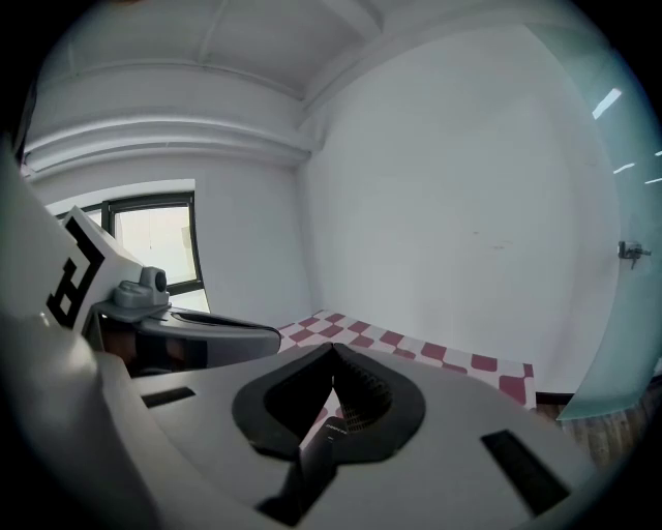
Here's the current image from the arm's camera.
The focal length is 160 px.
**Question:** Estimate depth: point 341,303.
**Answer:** 1.44 m

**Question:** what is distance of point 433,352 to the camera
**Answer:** 0.36 m

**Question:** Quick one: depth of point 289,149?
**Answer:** 1.25 m

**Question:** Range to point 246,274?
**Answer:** 1.30 m

